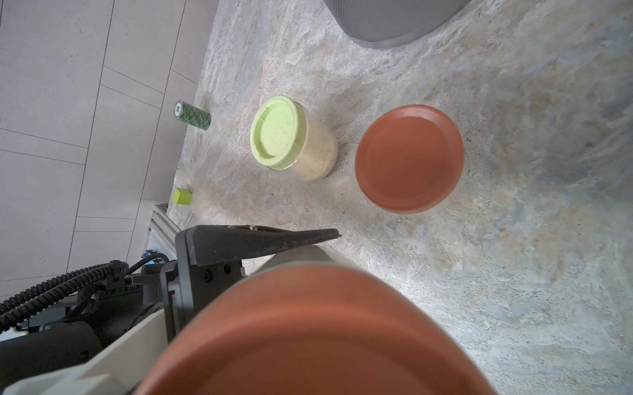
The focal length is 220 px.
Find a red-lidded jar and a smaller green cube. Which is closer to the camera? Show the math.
Red-lidded jar: at (409, 157), depth ~ 18.0 cm
Smaller green cube: at (182, 196), depth ~ 55.6 cm
Comparison: 18.0 < 55.6
Answer: red-lidded jar
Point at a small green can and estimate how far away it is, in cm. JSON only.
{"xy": [191, 114], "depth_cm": 50.2}
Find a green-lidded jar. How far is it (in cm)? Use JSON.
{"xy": [291, 137], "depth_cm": 25.2}
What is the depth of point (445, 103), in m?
0.265
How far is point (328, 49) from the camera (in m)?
0.362
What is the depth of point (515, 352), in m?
0.220
